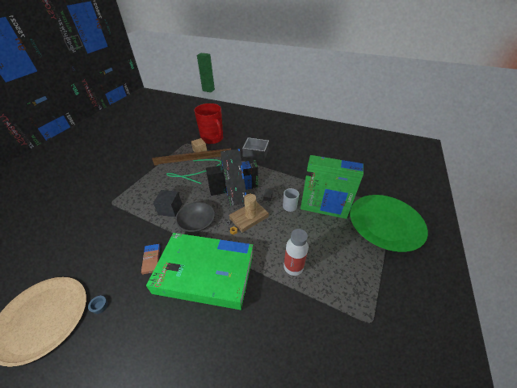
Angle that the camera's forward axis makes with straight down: 45 degrees
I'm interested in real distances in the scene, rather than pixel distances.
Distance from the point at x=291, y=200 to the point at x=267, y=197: 0.075 meters
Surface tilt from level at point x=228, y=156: 59 degrees
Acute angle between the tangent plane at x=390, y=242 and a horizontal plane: 20 degrees
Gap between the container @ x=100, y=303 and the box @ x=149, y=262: 0.074 meters
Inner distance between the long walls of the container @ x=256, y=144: 0.058 meters
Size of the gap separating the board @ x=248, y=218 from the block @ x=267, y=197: 0.025 meters
